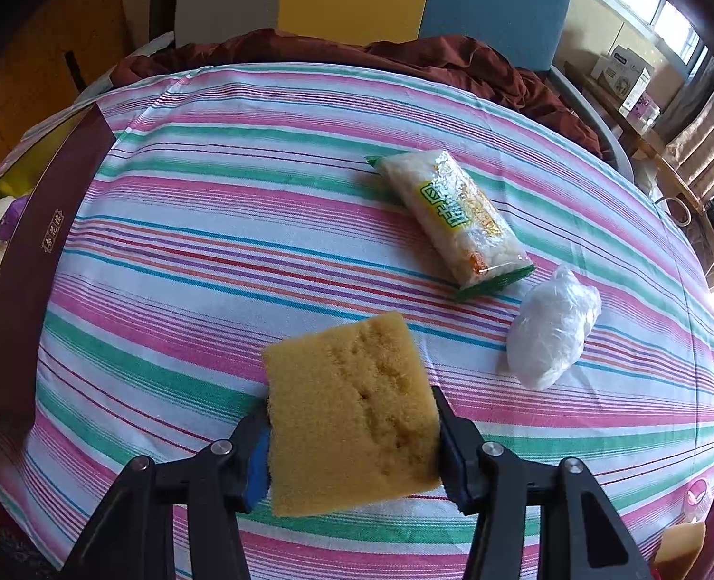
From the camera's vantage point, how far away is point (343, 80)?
23.6cm

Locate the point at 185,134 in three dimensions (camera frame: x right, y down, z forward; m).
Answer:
(-0.139, -0.131, 0.185)

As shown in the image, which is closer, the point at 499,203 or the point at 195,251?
the point at 195,251

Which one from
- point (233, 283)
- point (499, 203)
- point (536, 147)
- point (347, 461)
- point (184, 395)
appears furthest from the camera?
point (536, 147)

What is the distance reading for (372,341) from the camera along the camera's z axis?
10.6 centimetres

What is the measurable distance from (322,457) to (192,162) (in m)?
0.201

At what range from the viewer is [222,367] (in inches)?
4.65

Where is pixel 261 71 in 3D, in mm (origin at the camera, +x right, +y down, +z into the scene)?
(-103, -242, 240)

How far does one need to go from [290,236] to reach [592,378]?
204 mm

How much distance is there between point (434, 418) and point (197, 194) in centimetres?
18.0

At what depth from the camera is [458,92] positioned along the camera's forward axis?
0.837 ft

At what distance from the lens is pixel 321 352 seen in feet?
0.340

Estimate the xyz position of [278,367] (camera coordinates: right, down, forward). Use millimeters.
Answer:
(-29, 28, 101)

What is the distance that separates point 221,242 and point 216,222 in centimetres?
1.6

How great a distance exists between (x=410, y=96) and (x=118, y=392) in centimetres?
32.0

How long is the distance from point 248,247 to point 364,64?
0.910ft

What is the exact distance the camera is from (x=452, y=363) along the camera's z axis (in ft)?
0.432

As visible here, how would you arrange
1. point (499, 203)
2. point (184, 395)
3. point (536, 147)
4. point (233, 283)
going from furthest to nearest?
point (536, 147), point (499, 203), point (233, 283), point (184, 395)

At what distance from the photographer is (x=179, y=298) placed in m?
0.130

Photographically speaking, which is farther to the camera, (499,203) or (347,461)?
(499,203)

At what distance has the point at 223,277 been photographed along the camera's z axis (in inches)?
5.41

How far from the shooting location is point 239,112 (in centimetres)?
20.1
